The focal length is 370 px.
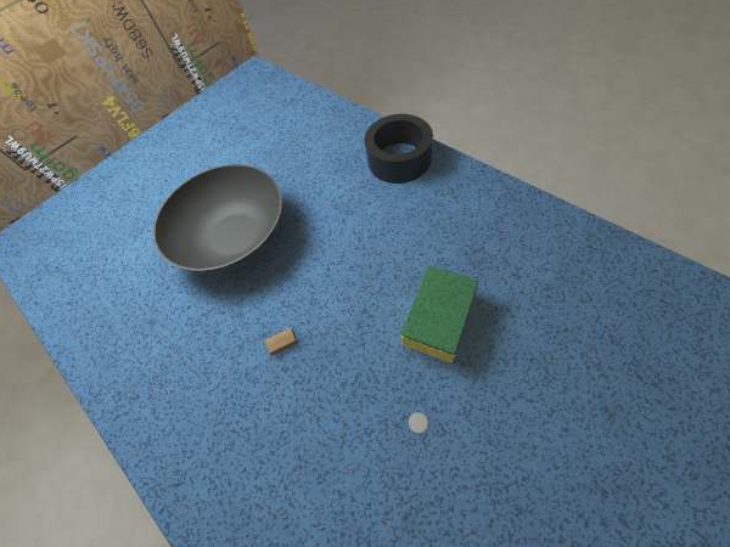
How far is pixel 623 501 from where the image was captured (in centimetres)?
36.4

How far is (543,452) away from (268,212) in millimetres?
479

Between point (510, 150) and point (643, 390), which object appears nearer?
point (643, 390)

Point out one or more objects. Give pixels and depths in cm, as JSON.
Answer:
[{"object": "block", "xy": [281, 342], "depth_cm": 47.3}, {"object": "bowl", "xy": [218, 219], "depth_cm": 59.3}, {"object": "sponge", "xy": [439, 313], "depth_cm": 43.5}]

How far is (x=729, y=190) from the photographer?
4.291 feet

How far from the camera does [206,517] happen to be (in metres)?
0.40

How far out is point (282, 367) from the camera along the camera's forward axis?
467mm

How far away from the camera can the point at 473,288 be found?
44.5 cm

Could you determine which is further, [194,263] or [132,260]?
[132,260]

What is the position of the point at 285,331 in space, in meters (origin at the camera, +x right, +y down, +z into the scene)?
(-0.103, 0.075, 0.480)

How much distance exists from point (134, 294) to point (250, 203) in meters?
0.22

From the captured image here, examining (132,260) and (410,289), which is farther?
(132,260)

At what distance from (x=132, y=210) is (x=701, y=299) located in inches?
33.01

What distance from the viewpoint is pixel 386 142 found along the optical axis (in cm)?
62.4

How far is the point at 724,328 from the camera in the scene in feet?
1.40

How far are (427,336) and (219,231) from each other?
14.46 inches

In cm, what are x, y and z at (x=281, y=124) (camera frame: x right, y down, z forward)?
(-15.8, -28.3, 69.5)

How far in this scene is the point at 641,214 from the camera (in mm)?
1303
